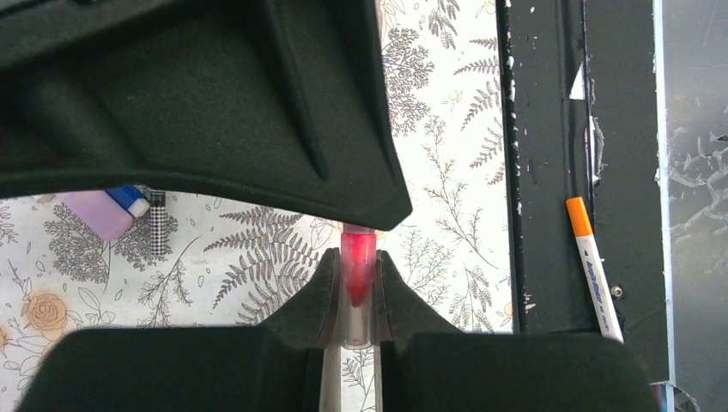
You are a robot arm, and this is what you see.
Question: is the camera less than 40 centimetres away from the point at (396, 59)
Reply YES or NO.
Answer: YES

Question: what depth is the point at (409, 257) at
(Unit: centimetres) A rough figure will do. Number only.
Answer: 28

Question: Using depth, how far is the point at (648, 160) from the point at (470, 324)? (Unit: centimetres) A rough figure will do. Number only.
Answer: 20

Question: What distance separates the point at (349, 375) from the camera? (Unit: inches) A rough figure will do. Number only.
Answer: 11

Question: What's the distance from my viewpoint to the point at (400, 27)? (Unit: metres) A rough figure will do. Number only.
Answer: 0.28

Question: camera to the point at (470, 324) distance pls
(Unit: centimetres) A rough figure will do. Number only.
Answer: 29

